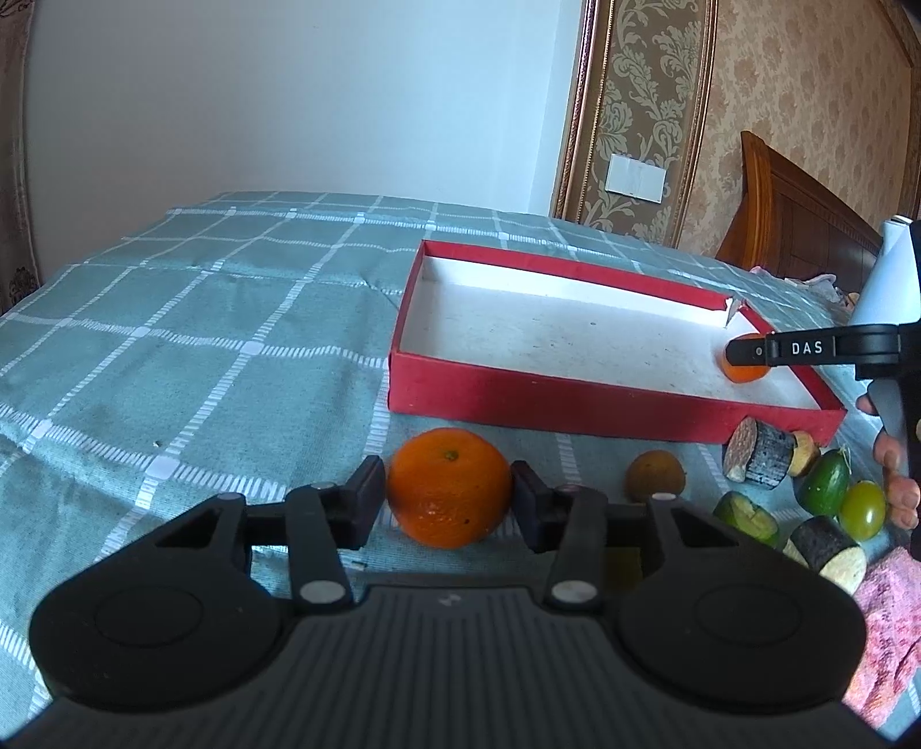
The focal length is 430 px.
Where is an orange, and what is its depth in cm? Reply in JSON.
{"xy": [449, 482], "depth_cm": 12.8}
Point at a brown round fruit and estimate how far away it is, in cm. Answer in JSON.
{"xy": [657, 472], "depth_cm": 16.4}
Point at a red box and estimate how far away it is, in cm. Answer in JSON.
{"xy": [510, 339], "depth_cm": 28.0}
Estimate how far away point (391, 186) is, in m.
0.838
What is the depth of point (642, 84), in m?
0.740
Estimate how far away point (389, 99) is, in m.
0.738
